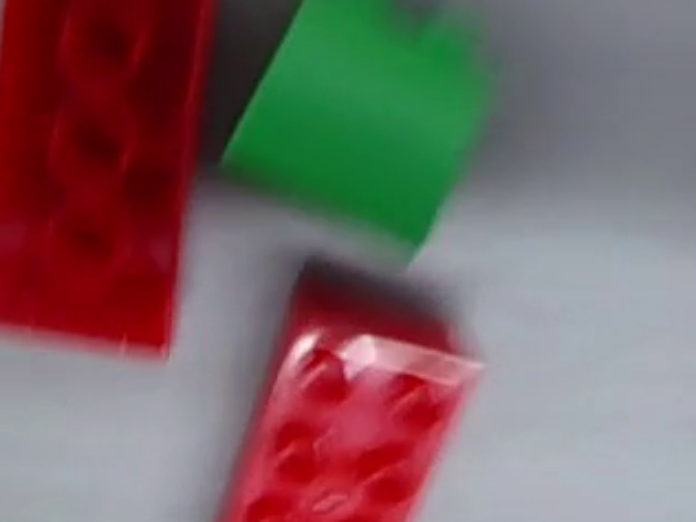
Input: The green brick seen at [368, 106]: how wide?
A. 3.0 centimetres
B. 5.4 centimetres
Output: A
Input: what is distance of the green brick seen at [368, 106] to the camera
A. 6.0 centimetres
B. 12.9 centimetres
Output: B
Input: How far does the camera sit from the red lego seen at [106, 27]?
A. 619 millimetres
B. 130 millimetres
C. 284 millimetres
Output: B
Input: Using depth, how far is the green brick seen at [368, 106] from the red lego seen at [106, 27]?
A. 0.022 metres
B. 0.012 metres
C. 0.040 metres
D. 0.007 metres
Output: C
